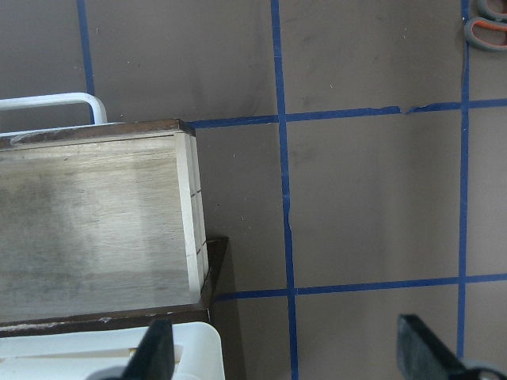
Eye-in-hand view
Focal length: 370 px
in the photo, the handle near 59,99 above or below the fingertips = above
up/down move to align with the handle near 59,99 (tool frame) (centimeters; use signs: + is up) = 12.2
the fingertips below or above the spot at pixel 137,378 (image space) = above
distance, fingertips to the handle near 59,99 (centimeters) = 28.5
